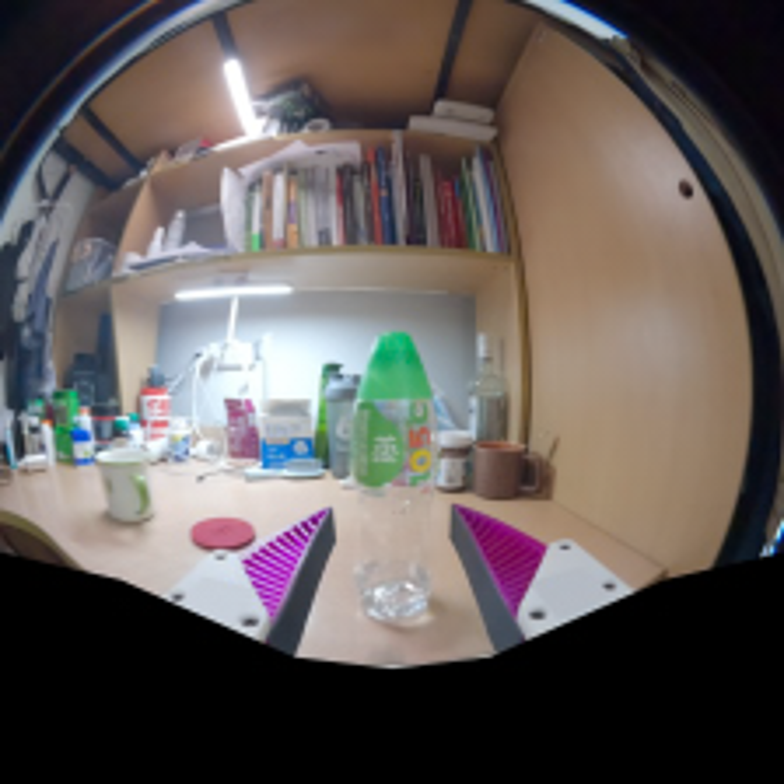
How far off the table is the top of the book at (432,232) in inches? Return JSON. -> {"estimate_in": 28.3}
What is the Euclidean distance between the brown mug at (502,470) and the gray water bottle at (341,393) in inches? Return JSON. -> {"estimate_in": 13.3}
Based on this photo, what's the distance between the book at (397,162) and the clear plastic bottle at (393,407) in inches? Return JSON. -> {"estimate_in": 24.1}
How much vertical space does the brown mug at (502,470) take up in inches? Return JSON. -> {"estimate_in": 3.5}
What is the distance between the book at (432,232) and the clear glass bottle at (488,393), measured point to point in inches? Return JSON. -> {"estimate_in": 13.9}
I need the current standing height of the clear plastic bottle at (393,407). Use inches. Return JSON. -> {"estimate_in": 8.6}
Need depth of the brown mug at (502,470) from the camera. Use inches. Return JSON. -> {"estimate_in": 19.2}
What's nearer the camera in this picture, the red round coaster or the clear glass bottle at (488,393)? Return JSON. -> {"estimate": "red round coaster"}
